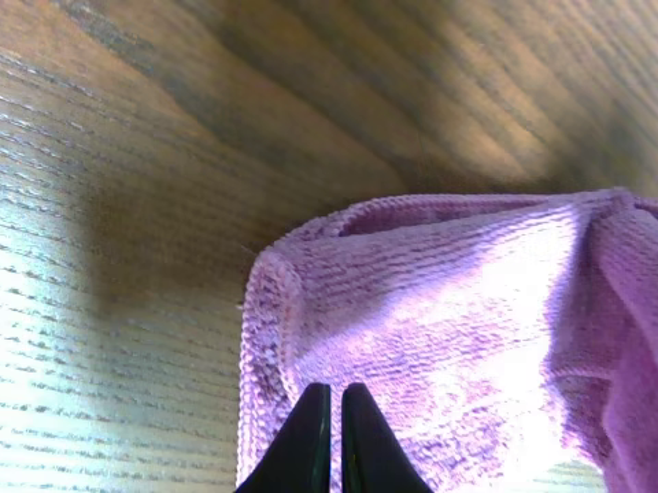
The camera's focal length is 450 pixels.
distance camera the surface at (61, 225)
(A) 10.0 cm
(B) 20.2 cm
A
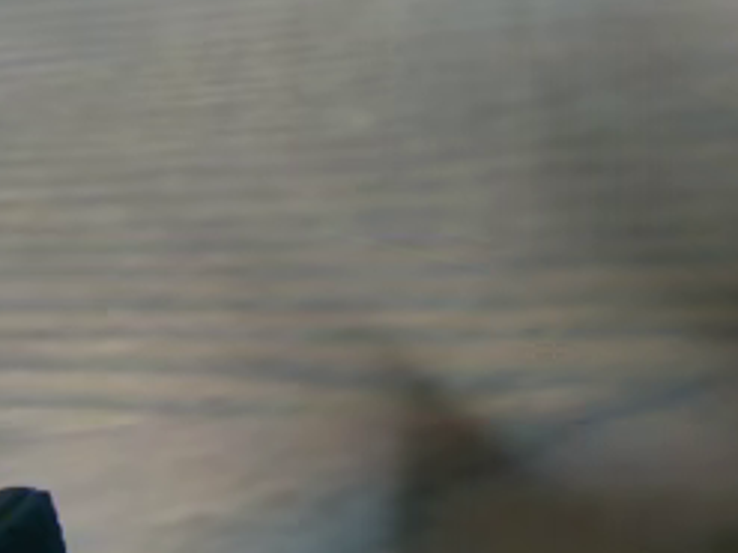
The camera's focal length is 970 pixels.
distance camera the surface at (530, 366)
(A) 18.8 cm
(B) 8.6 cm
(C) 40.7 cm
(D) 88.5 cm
A
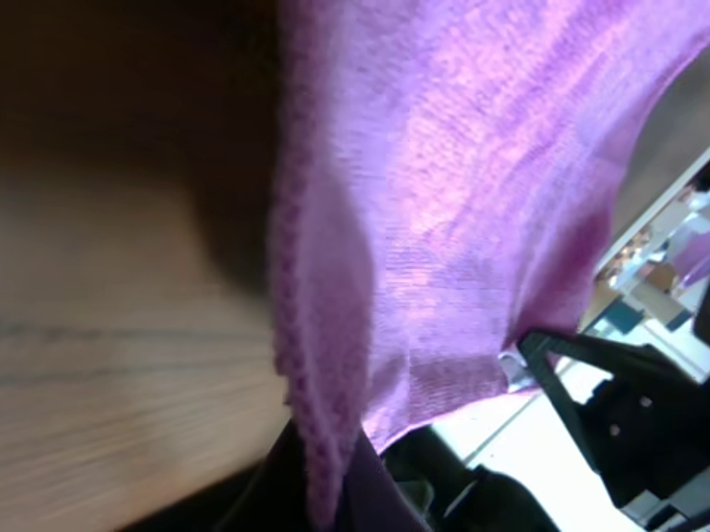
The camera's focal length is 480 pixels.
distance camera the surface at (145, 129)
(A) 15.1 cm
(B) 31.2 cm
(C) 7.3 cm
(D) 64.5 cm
C
